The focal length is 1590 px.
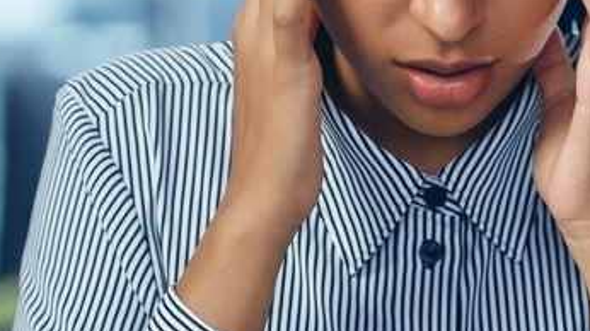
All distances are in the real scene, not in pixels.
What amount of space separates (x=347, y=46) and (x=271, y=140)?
100 millimetres

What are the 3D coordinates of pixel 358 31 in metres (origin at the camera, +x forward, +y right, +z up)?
(1.27, 0.05, 0.11)

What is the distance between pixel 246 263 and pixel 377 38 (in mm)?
206

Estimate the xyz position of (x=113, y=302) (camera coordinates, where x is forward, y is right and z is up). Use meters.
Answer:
(1.38, -0.16, -0.12)

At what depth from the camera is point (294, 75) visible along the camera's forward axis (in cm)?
129

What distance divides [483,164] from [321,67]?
17cm

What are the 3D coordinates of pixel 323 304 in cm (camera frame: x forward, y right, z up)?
(138, 2, -12)

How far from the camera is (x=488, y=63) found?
1254 millimetres

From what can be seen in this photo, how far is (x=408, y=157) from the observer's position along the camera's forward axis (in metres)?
1.43

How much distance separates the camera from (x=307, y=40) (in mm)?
1310

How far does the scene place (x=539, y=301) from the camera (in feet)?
4.52

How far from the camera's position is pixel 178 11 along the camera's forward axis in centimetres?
581

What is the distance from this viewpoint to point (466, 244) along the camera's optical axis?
4.59 feet

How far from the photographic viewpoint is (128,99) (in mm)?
1476

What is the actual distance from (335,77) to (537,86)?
18 centimetres

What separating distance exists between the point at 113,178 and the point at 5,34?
4.57m

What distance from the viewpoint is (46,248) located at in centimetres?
142

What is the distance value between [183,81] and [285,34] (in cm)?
23
